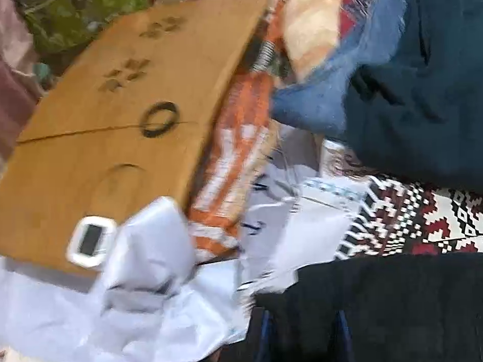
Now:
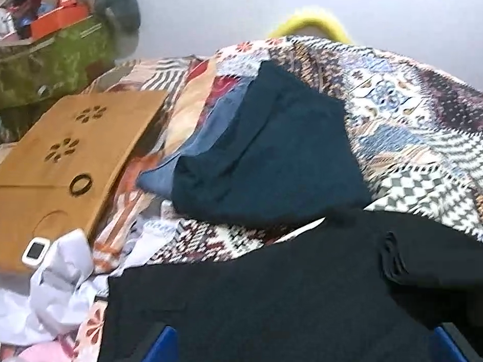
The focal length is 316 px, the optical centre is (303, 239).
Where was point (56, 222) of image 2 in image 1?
[124, 184]
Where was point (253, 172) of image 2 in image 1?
[474, 103]
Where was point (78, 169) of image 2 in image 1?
[153, 98]
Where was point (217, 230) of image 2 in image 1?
[435, 200]
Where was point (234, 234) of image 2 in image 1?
[457, 206]
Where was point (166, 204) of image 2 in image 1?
[331, 147]
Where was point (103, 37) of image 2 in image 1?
out of view
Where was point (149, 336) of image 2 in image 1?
on the gripper
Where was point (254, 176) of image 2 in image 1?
[478, 110]
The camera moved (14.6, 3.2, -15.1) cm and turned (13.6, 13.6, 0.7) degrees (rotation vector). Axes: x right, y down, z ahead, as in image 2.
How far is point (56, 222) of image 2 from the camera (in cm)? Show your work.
Same point in image 1: (124, 184)
Lens distortion: too large to triangulate
Depth: about 35.9 cm
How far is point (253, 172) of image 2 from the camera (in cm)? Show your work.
Same point in image 1: (474, 103)
Lens distortion: too large to triangulate
Depth: about 40.3 cm
